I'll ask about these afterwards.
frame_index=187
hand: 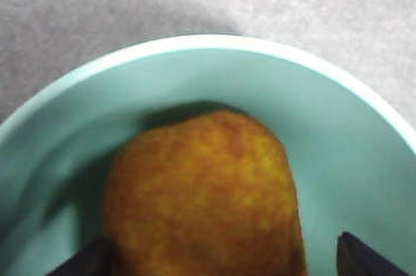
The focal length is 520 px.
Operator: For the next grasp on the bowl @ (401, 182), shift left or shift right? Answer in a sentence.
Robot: Pretty sure it's right.
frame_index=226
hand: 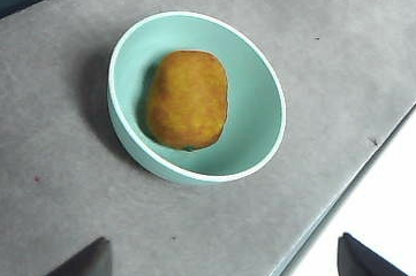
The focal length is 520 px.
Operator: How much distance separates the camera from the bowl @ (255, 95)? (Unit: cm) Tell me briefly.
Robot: 37.6 centimeters or so.
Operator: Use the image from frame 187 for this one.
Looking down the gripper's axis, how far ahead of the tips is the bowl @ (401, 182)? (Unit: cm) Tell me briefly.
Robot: Close to 1.4 centimeters.
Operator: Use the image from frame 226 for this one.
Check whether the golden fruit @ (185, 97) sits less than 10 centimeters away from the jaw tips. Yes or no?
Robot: no
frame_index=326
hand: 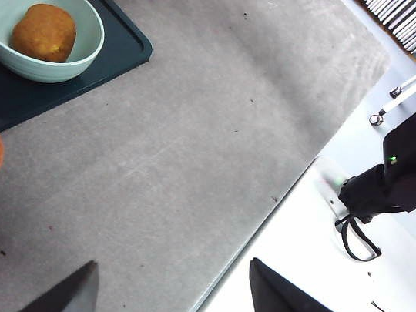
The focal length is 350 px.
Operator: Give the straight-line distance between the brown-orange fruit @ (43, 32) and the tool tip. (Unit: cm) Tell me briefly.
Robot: 32.0 centimeters, roughly.
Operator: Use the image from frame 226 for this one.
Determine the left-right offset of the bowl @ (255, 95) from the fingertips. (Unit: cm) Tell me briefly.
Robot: Just about 2.0 centimeters right.
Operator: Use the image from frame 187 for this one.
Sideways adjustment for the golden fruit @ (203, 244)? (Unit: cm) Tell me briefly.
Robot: Around 0.6 centimeters left.
